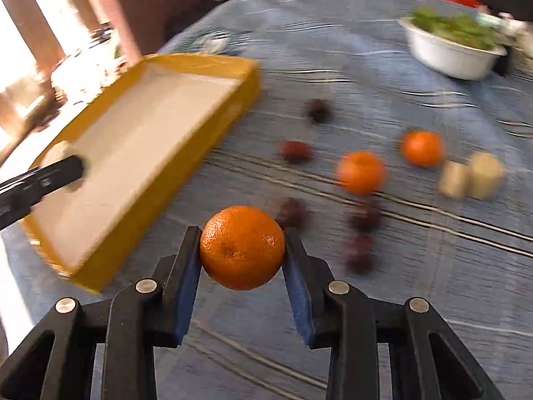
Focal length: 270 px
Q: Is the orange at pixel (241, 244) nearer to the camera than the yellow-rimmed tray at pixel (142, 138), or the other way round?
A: orange
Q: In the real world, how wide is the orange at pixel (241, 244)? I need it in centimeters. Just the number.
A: 3.4
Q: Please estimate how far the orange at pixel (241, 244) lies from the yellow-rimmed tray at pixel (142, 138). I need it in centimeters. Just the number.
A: 28.2
